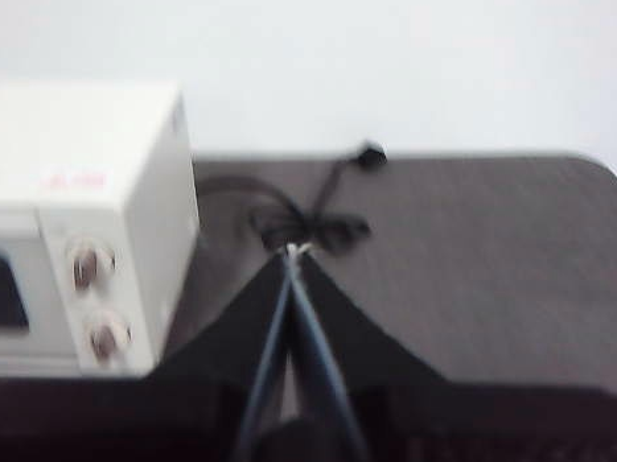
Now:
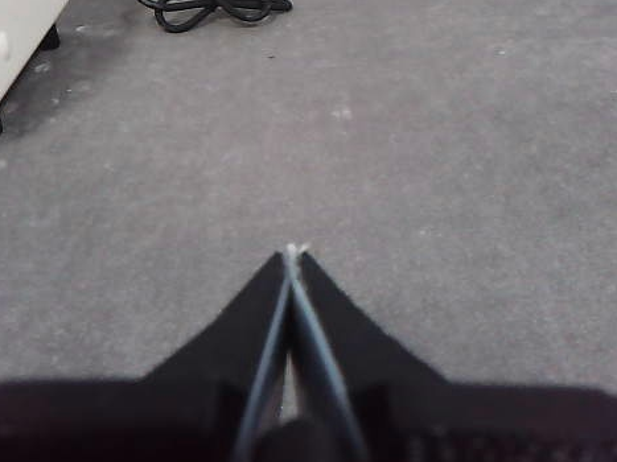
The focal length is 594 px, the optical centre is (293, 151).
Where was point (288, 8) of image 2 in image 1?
[367, 232]
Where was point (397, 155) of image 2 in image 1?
hidden
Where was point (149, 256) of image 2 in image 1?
out of view
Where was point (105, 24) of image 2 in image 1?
[221, 239]
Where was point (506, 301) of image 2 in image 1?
out of view
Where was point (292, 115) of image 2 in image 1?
hidden
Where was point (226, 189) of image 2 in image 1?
hidden
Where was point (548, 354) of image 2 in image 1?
out of view
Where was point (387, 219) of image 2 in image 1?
out of view
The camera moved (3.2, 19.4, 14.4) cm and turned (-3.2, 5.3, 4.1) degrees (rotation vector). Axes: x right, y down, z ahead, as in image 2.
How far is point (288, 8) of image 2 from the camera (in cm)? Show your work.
In image 1: (367, 232)
Lens distortion: small
Without the rotation = (367, 232) rotated by (3.2, -5.3, -4.1) degrees = (316, 194)
Shift in y = 194 - 8 = 186 px
Pixels from centre = 194 - 151 = 43 px
Depth = (focal length · move down - pixels from centre · move ahead) / shift = (594 · 19.4 - 43 · 14.4) / 186 = (11523.6 - 619.2) / 186 = 10904.4 / 186 = 58.6 cm
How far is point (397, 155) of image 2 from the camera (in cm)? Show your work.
In image 1: hidden, so can't triangulate
Estimated depth ≈ 37.0 cm
